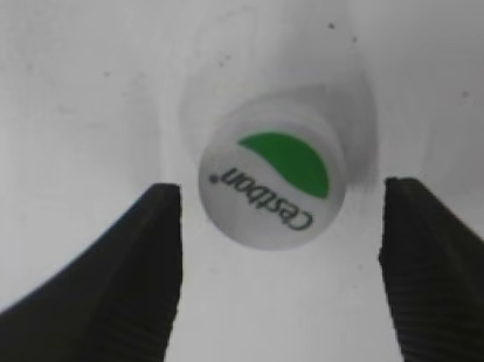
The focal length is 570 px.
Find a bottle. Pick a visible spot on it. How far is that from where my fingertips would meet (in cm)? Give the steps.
Where the fingertips would meet: pixel (284, 223), depth: about 12.1 cm
Bottle: pixel (272, 174), depth: about 11.3 cm
Forward = object depth - fingertip depth = 11.3 - 12.1 = -0.8 cm
Right of the fingertips: about -0.2 cm
Down from the fingertips: about -1.1 cm
Distance = sqrt(forward^2 + right^2 + down^2) = sqrt((-0.8)^2 + (-0.2)^2 + (-1.1)^2) = 1.4 cm
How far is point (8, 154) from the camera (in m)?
0.125
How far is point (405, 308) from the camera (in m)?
0.105
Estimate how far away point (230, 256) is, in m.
0.131
